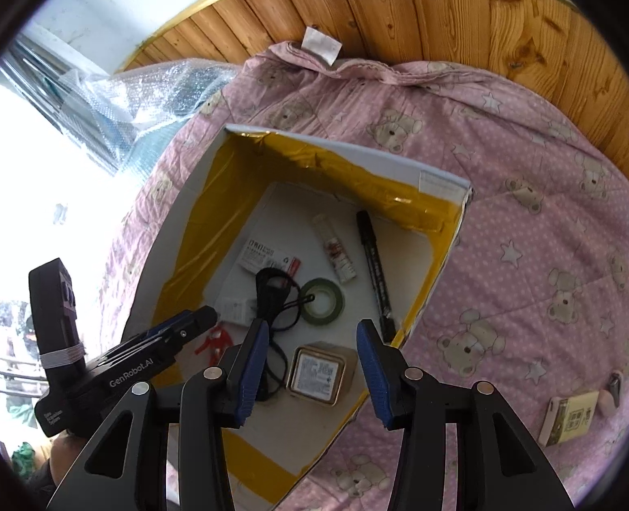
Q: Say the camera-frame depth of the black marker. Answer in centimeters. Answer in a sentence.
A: I'd say 23.6 centimetres.
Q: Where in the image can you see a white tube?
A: (336, 251)
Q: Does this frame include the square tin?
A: yep
